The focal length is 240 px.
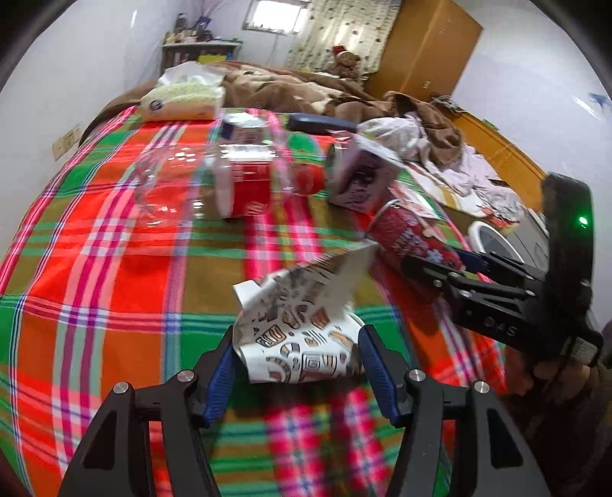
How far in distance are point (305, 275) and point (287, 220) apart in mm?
100

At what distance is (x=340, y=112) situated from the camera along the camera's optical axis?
55.5 cm

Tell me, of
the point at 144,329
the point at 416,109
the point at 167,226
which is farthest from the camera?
the point at 416,109

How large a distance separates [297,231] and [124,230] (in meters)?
0.146

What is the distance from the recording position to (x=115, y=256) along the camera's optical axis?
12.9 cm

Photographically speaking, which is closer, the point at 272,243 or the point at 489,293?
the point at 489,293

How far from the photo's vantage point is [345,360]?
0.115 m

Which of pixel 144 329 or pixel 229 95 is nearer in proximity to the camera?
pixel 144 329

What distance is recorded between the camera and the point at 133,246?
0.139 meters

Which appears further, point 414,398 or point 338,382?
point 338,382

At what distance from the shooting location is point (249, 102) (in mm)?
440

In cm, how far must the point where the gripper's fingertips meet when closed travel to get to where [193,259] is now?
8.8

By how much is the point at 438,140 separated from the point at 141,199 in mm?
1147

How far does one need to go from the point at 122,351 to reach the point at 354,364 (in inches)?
5.20

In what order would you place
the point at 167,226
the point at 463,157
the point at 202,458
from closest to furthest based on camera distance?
the point at 202,458, the point at 167,226, the point at 463,157

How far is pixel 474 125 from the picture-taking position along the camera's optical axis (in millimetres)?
1246

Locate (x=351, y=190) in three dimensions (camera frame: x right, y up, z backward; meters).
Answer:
(0.047, 0.076, -0.218)

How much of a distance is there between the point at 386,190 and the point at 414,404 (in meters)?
0.207

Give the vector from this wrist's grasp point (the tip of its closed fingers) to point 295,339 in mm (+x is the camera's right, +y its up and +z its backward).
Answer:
(-4, 0, 19)

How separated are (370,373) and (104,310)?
15.6cm

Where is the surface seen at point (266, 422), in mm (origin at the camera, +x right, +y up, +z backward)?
(-19, -80, -102)

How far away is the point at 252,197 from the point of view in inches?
6.19

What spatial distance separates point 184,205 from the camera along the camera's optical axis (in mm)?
177

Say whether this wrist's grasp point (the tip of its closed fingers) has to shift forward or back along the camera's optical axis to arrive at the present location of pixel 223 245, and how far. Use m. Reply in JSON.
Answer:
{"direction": "forward", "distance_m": 0.034}

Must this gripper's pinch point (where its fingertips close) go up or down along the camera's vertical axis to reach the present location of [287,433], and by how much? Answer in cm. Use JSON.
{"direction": "down", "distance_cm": 5.1}

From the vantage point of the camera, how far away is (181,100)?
26.1cm

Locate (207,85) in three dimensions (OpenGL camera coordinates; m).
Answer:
(-0.160, 0.306, -0.280)
